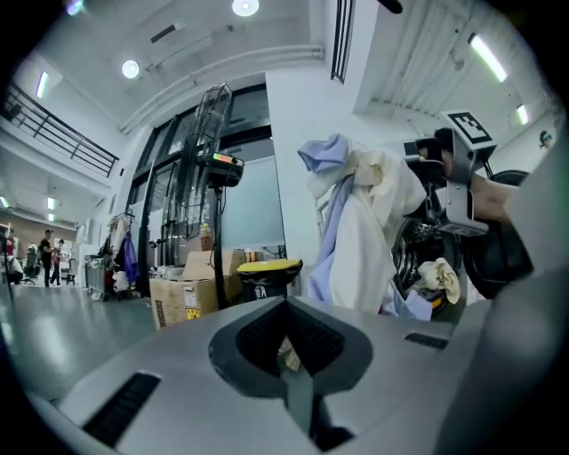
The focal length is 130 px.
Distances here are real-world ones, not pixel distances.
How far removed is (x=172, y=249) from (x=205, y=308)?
164.9cm

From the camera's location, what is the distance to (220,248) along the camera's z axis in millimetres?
571

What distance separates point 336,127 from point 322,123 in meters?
0.190

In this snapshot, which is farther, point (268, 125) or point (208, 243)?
point (268, 125)

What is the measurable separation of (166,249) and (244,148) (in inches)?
81.99

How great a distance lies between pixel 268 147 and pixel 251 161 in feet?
1.319

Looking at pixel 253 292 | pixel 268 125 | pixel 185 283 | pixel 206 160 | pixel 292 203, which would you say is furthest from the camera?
pixel 268 125

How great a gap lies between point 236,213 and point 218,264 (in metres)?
1.281

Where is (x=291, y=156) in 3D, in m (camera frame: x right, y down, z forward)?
(0.089, -0.808, 1.382)

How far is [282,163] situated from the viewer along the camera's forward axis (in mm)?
1371

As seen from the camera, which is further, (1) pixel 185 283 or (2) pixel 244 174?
(2) pixel 244 174

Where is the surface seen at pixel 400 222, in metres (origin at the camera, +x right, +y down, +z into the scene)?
(0.440, -0.026, 0.410)

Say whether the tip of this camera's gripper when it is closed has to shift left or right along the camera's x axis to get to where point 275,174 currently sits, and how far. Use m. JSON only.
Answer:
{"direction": "left", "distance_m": 0.117}

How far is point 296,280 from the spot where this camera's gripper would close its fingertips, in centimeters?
95.3

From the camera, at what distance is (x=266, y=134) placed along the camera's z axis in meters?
1.996

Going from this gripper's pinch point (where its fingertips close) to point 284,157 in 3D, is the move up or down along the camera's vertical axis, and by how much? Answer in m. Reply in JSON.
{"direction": "up", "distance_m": 0.852}

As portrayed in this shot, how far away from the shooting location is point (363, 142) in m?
1.343

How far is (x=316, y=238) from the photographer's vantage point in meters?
1.179

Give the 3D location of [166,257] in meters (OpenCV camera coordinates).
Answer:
(-1.805, 0.431, 1.683)

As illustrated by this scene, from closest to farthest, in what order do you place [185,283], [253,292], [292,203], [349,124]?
[185,283]
[253,292]
[292,203]
[349,124]

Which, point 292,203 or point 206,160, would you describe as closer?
point 206,160

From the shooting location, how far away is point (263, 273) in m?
0.816

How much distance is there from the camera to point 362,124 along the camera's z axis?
55.25 inches

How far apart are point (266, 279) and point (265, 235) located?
85.6 centimetres

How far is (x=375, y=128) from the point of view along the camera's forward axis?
1.380 meters

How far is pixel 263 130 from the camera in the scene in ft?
6.305

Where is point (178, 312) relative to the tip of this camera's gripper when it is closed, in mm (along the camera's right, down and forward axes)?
(-632, 441, 494)
